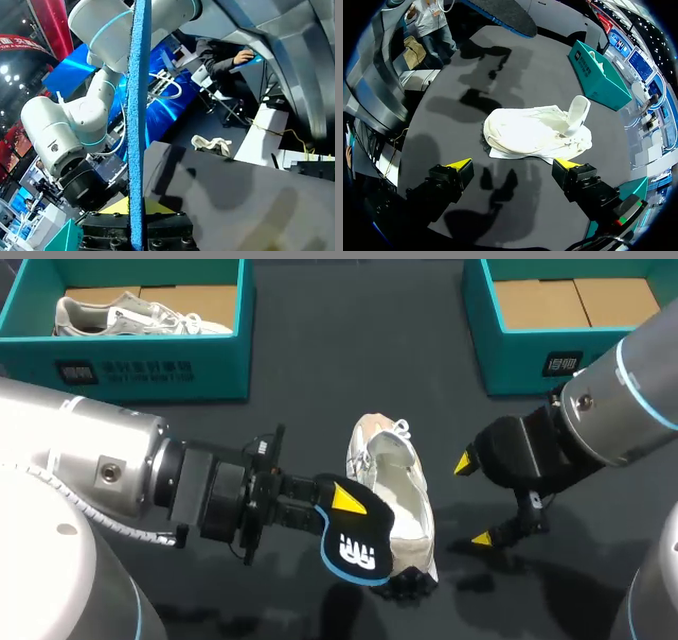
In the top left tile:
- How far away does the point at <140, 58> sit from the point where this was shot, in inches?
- roughly 2.8 in
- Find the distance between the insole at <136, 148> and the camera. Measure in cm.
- roughly 7.2 cm
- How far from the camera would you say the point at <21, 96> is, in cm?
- roughly 415.5 cm
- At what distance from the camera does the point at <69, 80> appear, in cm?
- roughly 186.7 cm
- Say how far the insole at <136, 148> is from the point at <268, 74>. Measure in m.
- roughly 1.024 m
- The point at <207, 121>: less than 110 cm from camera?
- no
